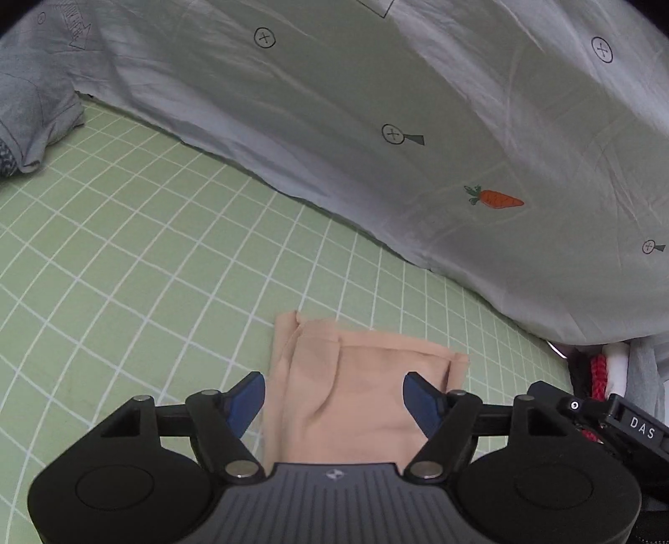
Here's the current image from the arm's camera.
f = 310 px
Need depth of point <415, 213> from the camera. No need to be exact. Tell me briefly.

Around 39 centimetres.

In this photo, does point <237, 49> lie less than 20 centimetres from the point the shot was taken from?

no

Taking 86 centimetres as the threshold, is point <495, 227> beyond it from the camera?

no

